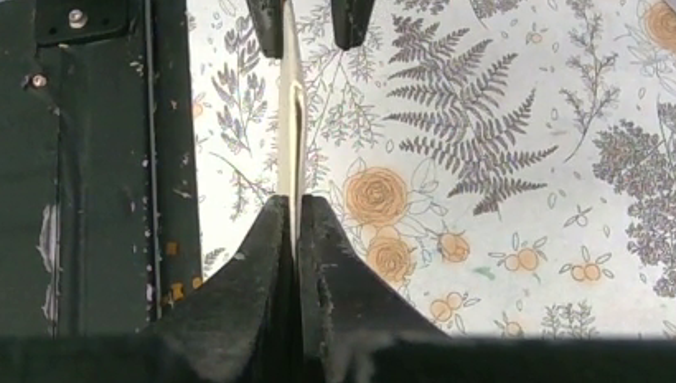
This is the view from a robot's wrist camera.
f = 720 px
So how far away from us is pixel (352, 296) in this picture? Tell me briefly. Looks like 9.2 cm.
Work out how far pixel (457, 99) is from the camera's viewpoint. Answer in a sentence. The depth is 47.8 cm.
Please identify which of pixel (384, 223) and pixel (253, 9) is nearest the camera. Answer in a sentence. That would be pixel (253, 9).
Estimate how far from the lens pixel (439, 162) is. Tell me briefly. About 46.3 cm from the camera.
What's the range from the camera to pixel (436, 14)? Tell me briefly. Looks like 50.3 cm.
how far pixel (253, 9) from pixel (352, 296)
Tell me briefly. Around 10.2 cm.
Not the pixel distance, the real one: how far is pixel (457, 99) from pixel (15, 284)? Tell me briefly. roughly 30.9 cm
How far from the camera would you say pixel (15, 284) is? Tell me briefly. Looks like 44.6 cm.
